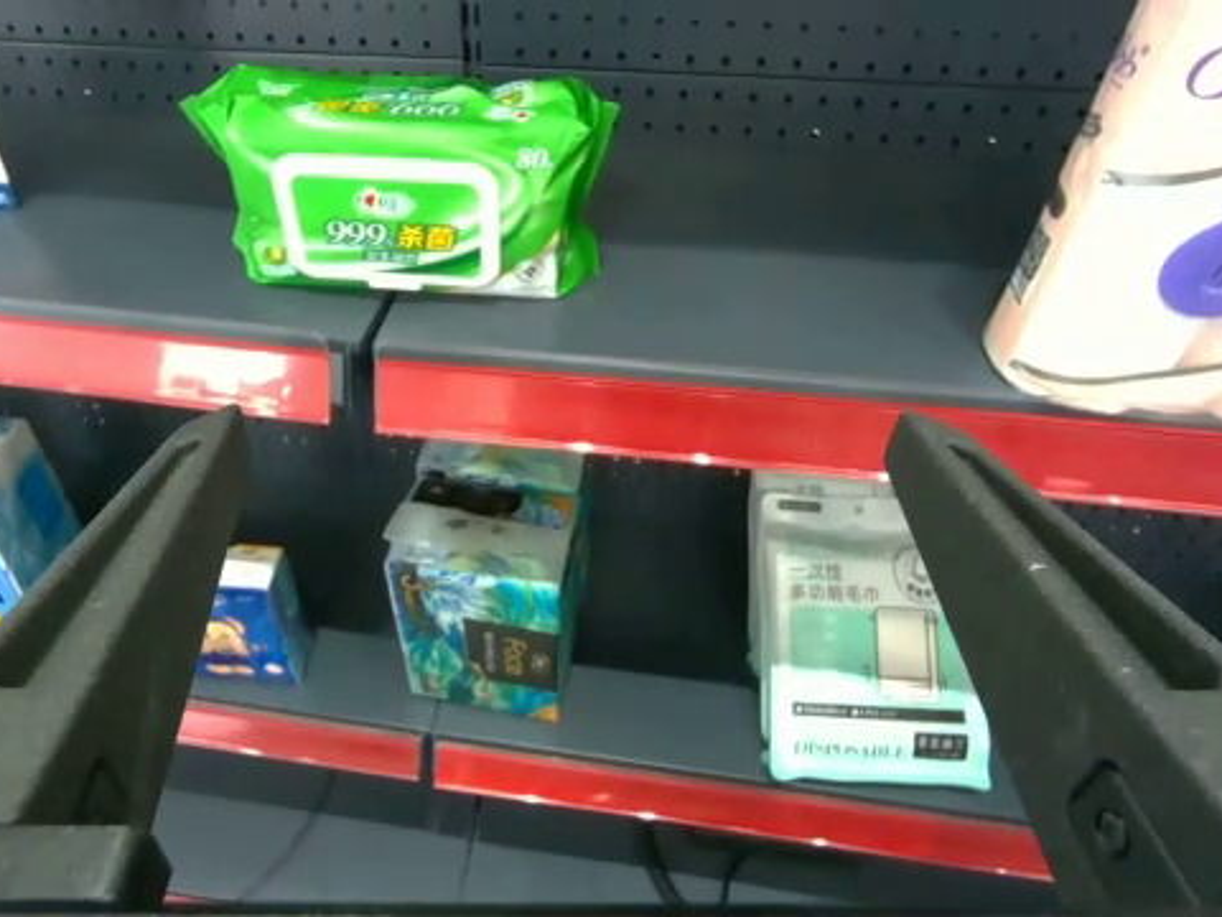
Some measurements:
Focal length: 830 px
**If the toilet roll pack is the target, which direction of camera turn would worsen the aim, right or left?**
left

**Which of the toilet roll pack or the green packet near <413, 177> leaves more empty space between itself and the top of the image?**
the toilet roll pack

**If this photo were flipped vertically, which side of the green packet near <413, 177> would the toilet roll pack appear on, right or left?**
right

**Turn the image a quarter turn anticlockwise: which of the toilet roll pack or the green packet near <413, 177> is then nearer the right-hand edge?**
the toilet roll pack

